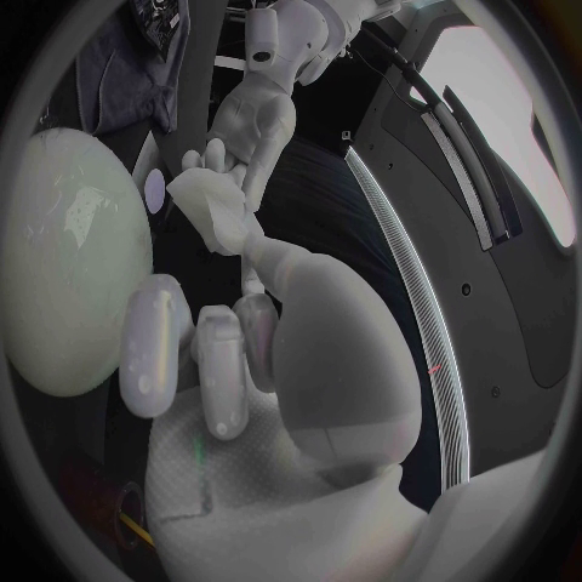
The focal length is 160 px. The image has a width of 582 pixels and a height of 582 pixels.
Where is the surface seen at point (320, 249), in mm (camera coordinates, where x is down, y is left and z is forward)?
(-223, -224, 1041)

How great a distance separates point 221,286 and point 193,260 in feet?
0.570

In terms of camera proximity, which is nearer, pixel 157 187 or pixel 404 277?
pixel 157 187

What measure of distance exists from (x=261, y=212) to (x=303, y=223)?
11.89 inches

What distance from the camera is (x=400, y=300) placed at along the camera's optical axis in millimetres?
1192

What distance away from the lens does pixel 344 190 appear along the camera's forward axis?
5.343 feet

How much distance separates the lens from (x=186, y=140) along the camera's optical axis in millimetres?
340

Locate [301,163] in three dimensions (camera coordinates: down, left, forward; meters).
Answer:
(-1.102, -0.158, 1.536)

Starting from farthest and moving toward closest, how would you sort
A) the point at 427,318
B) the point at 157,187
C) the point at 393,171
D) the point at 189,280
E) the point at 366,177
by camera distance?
the point at 366,177 → the point at 393,171 → the point at 427,318 → the point at 189,280 → the point at 157,187

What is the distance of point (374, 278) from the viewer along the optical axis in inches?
45.49

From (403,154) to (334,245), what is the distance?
129.5 centimetres

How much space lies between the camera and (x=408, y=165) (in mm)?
1206

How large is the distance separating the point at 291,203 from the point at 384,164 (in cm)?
136.8

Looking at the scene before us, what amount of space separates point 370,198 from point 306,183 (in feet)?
3.149

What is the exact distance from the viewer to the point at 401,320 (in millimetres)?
1093

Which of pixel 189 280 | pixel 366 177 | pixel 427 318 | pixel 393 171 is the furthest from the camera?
pixel 366 177

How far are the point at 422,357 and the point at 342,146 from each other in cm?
258.1

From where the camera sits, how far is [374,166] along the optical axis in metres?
1.677

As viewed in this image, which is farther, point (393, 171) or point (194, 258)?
point (393, 171)

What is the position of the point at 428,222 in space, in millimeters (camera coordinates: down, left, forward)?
(-481, -1233, 1048)

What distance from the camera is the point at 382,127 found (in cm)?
147.3

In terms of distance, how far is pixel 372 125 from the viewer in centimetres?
162.5
